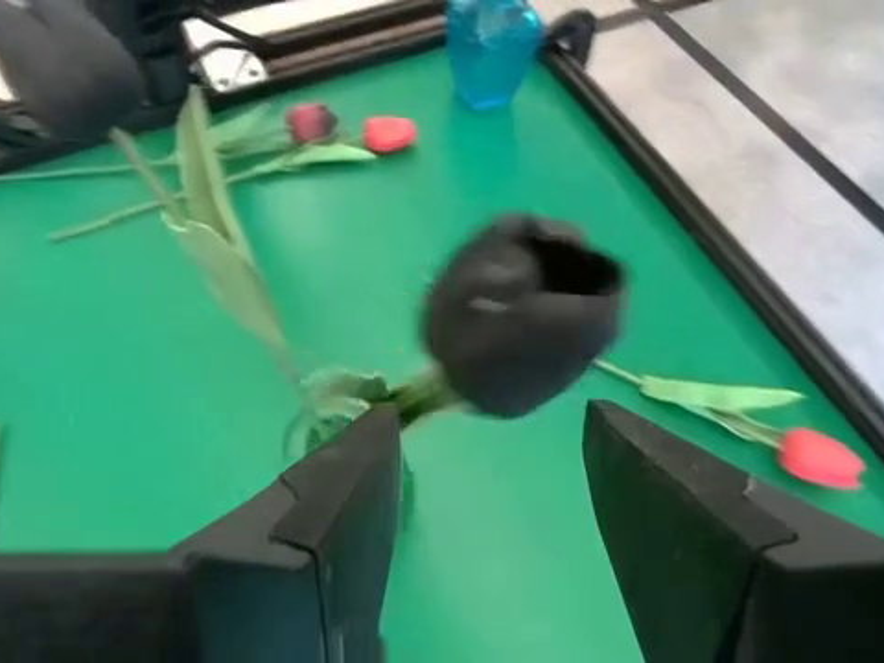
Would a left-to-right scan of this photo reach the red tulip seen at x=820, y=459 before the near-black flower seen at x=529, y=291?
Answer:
no
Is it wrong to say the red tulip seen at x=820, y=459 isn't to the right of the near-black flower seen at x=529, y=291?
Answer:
yes
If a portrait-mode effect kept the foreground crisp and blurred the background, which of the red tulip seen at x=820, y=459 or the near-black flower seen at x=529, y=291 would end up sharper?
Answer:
the near-black flower
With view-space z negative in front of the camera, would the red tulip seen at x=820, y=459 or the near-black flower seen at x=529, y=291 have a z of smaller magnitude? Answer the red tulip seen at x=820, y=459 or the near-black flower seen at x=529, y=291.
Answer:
the near-black flower
